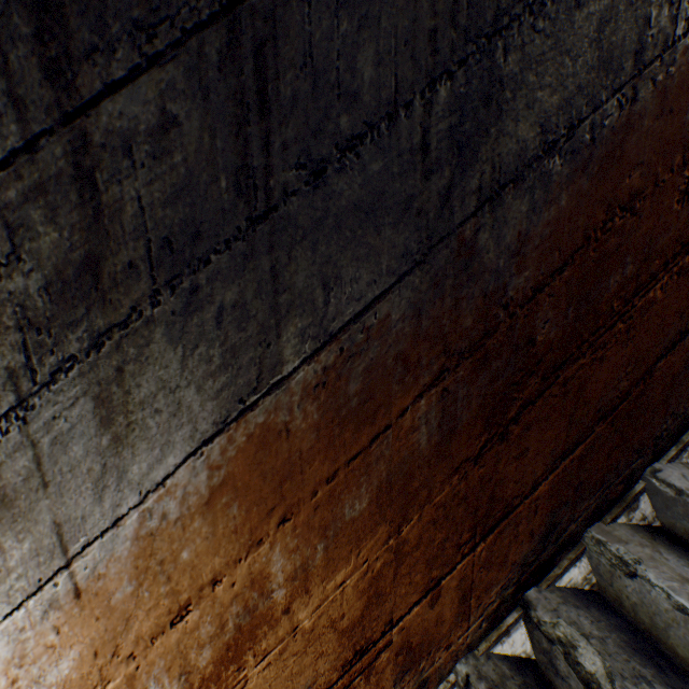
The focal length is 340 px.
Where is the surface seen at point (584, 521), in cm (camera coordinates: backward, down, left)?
(-118, 61, -82)

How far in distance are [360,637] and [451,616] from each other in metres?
0.31

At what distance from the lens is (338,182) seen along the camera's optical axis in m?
0.68

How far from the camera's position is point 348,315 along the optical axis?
749 millimetres

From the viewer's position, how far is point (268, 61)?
592 millimetres

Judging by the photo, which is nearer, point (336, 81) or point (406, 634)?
point (336, 81)

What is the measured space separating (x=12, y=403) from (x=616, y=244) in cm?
141

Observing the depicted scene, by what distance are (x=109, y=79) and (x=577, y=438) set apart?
4.59 feet

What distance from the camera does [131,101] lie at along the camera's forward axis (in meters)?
0.54

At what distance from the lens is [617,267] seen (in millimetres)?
964

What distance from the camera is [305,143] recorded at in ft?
2.12

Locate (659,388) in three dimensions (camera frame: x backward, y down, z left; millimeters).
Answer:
(-1144, 145, -1045)

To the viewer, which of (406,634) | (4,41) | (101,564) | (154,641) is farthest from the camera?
(406,634)

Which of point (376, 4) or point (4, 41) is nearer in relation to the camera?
point (4, 41)

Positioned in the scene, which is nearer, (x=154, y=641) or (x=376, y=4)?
(x=376, y=4)

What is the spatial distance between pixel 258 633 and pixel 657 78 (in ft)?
5.62

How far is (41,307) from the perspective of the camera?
1.89 ft

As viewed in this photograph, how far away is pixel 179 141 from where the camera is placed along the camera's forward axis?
0.58m

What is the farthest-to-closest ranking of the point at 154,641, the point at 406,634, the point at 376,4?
the point at 406,634 > the point at 154,641 > the point at 376,4

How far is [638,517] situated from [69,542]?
1656 mm

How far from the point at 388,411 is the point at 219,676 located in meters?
0.78

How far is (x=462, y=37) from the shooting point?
693 mm

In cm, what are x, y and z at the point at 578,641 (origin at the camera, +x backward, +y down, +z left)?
(-101, 87, -68)
